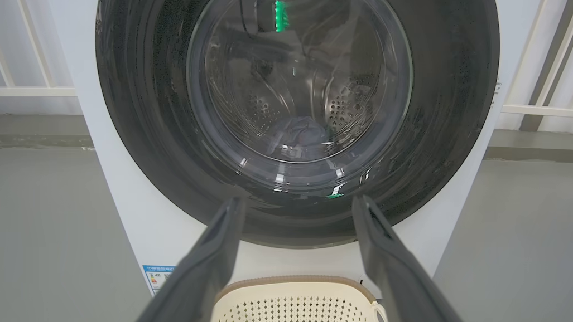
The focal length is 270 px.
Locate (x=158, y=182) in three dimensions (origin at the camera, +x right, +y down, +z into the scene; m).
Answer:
(-0.171, 0.029, 0.372)

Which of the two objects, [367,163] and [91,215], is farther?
[91,215]

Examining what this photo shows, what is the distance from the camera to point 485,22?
260 mm

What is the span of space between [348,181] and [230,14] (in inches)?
10.54

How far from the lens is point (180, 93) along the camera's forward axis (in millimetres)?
345

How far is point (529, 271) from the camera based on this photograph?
0.604m

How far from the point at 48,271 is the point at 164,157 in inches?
20.99

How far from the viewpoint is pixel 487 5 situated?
25.3 centimetres

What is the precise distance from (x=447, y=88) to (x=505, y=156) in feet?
3.994

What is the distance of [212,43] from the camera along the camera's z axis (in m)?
0.330

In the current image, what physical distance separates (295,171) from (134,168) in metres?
0.229

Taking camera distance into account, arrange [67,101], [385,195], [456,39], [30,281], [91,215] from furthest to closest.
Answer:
1. [67,101]
2. [91,215]
3. [30,281]
4. [385,195]
5. [456,39]

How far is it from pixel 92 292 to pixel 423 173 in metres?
0.686

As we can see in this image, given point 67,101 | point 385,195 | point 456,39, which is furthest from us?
point 67,101

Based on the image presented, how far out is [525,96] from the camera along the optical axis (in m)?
1.164

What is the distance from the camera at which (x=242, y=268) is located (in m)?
0.494

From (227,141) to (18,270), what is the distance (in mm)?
639

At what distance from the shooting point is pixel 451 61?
0.939 ft

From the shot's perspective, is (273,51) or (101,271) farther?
(101,271)

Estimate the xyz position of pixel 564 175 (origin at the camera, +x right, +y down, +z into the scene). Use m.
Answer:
(1.178, 0.062, 1.025)

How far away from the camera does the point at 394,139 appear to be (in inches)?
14.10

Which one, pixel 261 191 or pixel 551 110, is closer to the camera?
pixel 261 191

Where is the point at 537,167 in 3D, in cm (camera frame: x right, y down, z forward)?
(111.6, 3.0, 109.8)
